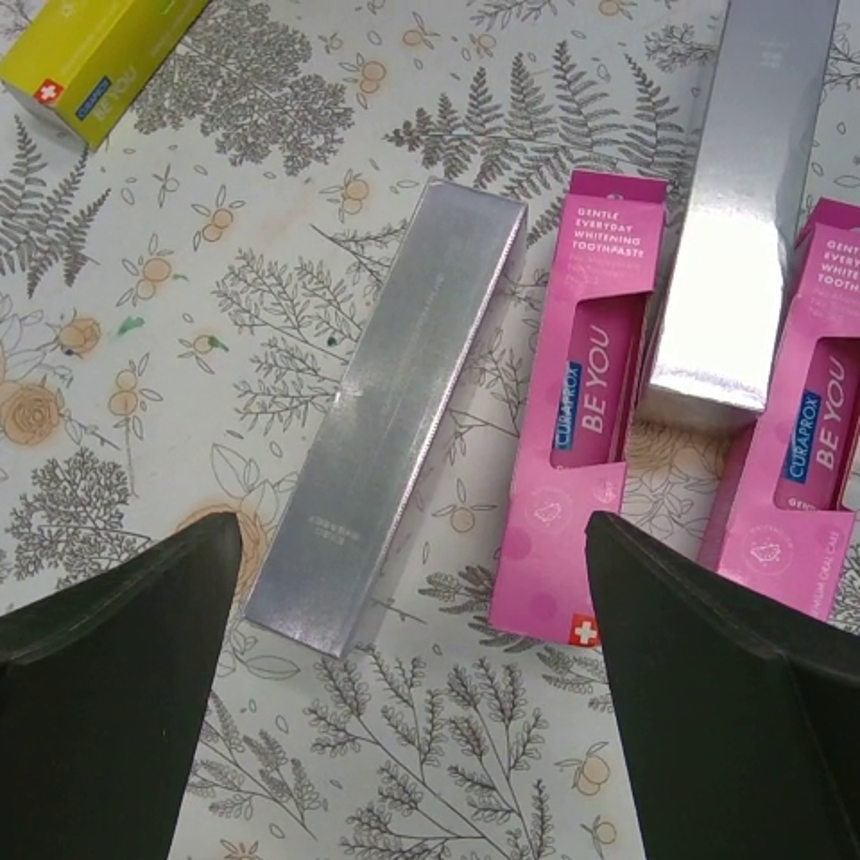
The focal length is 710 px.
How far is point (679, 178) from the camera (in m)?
0.29
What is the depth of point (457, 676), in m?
0.26
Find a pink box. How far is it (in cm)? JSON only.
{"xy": [568, 479], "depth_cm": 23.5}
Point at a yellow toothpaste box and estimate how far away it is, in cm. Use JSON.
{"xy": [86, 54], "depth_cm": 29.6}
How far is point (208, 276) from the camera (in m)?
0.30
